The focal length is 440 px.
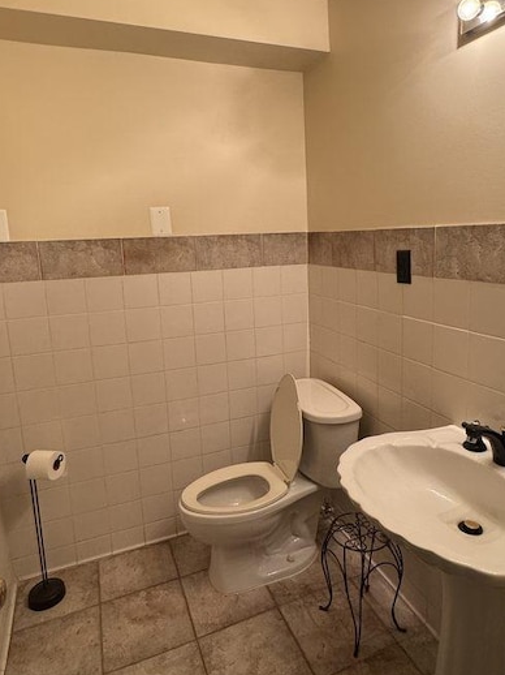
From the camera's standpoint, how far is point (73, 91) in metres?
1.70

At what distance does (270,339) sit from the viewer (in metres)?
2.18

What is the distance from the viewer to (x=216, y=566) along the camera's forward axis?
1853 millimetres

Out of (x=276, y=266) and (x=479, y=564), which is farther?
(x=276, y=266)

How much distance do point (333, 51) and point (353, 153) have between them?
459 mm

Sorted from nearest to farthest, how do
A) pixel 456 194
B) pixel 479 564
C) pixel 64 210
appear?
pixel 479 564
pixel 456 194
pixel 64 210

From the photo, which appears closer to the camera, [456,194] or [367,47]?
[456,194]

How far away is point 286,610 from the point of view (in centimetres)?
173

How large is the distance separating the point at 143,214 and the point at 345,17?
3.74 ft

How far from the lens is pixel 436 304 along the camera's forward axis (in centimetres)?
137

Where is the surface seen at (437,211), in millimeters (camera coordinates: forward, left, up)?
(1319, -586, 401)

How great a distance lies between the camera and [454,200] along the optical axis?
125 cm

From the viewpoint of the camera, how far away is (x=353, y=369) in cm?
190

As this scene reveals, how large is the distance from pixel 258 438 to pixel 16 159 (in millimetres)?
1634

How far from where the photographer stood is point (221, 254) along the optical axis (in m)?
2.02

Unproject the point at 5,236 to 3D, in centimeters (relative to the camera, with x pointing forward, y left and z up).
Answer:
(171, 95, 40)

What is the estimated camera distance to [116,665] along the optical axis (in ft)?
5.20

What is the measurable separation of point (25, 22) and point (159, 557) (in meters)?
2.21

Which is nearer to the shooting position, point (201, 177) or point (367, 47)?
point (367, 47)

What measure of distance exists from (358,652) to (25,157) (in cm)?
216

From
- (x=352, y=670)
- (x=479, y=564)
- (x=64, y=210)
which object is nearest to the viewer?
(x=479, y=564)

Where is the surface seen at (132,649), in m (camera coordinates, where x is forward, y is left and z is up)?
(1.63, 0.42, -1.08)

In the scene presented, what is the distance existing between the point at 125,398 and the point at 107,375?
131 mm
